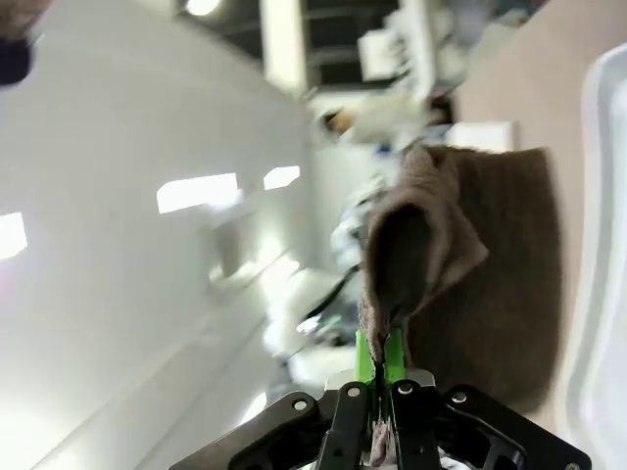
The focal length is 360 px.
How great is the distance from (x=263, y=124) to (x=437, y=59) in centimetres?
285.2

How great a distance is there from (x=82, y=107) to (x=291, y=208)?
3.430m

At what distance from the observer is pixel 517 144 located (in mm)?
475

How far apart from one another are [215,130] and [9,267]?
2.183 m

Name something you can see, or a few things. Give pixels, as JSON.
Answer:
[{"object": "cloth", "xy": [470, 275]}]

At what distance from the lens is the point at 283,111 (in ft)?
15.536

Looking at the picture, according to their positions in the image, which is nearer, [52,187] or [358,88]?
[52,187]

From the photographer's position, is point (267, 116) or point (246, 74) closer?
point (246, 74)

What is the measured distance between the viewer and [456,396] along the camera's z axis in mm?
91

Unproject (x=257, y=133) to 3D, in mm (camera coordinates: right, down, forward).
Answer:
(-580, -1275, 3897)

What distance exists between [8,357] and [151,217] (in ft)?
4.290

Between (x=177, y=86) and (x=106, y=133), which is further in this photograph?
(x=177, y=86)

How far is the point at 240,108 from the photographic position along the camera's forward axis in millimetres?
3485

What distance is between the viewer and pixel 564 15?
0.796 ft

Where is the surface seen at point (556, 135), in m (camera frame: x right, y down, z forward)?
(0.293, -0.130, 0.336)

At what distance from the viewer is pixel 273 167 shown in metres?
4.303

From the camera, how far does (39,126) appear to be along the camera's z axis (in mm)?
1319

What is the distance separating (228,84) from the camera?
322.6 cm
